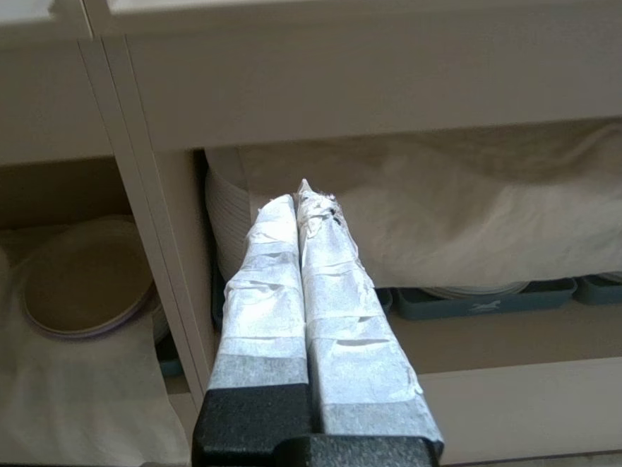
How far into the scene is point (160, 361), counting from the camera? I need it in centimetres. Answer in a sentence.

The camera sees point (160, 361) at a depth of 56.6 cm.

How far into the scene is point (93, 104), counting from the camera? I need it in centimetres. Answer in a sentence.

The camera sees point (93, 104) at a depth of 28.2 cm.

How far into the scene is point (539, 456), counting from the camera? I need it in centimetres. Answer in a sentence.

The camera sees point (539, 456) at a depth of 89.1 cm.

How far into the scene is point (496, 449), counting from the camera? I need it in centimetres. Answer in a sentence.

The camera sees point (496, 449) at a depth of 83.7 cm.

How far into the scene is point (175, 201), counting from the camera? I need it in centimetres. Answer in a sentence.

The camera sees point (175, 201) at a depth of 40.2 cm.

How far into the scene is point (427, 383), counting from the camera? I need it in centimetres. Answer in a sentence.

The camera sees point (427, 383) at a depth of 62.6 cm.

